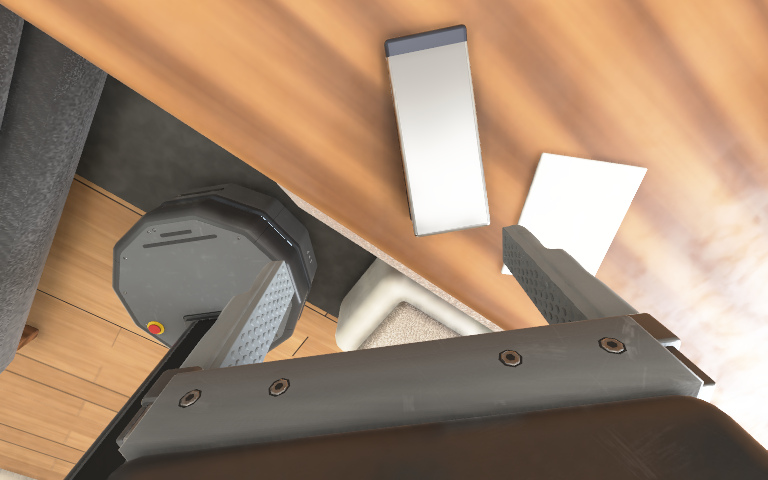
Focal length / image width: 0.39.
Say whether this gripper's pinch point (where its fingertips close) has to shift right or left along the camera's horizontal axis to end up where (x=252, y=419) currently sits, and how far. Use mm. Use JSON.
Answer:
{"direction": "left", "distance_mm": 31}

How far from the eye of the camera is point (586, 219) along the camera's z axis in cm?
24.3

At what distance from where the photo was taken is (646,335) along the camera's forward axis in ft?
0.22

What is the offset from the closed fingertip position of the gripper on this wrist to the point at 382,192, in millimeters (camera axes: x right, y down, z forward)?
(-6, -46, 71)

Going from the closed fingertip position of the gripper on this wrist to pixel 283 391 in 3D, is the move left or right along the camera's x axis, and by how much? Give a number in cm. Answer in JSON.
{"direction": "left", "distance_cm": 2.7}

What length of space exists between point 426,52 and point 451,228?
108 mm

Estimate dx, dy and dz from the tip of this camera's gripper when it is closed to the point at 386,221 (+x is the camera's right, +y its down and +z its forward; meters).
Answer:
(-0.003, -0.025, 0.081)

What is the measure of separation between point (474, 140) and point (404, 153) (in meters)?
0.04

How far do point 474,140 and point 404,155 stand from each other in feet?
0.14

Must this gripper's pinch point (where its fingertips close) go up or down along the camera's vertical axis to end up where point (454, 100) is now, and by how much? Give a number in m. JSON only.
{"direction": "up", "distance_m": 0.096}

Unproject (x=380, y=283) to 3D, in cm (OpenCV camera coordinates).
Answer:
(-1.0, 12.8, 92.4)

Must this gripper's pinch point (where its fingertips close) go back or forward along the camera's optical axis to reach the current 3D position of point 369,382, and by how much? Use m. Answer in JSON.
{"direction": "back", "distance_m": 0.097}

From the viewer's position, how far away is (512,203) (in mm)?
240

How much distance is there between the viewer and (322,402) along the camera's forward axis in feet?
0.21

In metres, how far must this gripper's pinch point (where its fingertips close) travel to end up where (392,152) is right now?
0.09

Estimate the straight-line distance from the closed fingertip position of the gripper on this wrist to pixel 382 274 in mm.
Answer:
787

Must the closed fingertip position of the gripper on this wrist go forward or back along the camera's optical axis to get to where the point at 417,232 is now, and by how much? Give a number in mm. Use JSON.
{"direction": "forward", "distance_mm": 41}

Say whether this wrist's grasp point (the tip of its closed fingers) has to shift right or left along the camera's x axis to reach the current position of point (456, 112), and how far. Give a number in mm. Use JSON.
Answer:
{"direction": "right", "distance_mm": 40}

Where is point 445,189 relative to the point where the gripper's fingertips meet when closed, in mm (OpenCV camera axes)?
(34, -43, 37)

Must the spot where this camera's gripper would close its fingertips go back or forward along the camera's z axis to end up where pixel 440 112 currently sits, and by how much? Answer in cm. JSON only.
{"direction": "forward", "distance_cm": 3.0}
